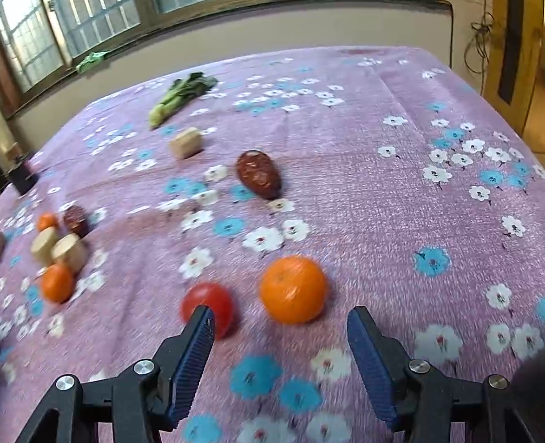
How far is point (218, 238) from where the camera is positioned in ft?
0.669

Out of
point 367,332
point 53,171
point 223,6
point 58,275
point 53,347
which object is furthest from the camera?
point 223,6

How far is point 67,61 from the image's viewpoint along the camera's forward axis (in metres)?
1.201

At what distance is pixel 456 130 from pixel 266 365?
286mm

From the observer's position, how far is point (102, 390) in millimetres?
64

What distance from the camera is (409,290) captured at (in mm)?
149

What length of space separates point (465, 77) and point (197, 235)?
1430mm

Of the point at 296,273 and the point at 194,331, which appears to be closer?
the point at 194,331

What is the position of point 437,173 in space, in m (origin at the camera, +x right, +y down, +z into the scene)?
(0.139, -0.042, 0.211)

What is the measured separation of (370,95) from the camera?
33.4 centimetres

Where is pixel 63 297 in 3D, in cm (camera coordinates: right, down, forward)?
(-17.5, 6.0, 18.6)

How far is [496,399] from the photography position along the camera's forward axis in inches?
1.90

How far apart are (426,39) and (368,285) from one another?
4.249ft

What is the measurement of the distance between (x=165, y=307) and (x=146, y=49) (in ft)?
4.614

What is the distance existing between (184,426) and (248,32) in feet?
4.313

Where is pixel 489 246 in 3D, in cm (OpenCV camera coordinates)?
(14.7, 1.5, 15.4)

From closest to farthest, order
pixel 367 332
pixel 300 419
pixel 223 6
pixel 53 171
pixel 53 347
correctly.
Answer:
pixel 367 332 → pixel 300 419 → pixel 53 347 → pixel 53 171 → pixel 223 6

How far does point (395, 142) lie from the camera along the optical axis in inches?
9.88

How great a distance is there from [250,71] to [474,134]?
403 mm

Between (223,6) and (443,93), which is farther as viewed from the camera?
(223,6)

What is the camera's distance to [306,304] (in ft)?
0.442

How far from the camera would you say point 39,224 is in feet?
0.772
